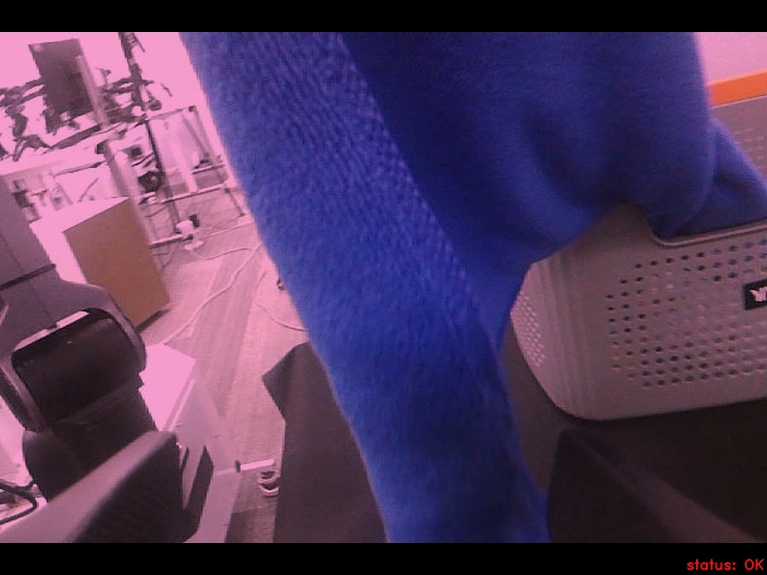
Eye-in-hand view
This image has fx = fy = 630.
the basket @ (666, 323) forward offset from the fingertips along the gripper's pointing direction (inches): 9.3
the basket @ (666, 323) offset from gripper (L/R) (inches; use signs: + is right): +7.1
